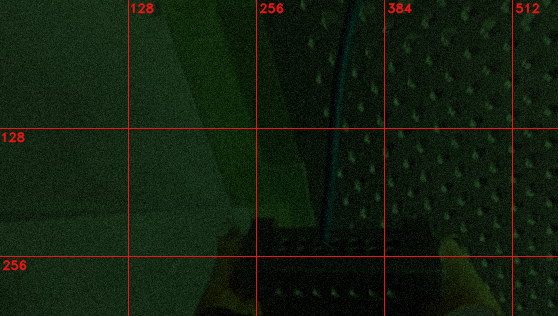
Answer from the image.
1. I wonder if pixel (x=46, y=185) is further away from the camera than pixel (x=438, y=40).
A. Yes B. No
A
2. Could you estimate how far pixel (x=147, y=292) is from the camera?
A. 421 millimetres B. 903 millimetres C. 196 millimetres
A
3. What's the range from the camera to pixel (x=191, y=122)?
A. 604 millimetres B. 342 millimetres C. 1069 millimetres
B
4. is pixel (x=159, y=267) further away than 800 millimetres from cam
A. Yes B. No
B
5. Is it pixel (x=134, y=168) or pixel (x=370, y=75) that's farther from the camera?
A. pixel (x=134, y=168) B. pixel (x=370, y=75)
A
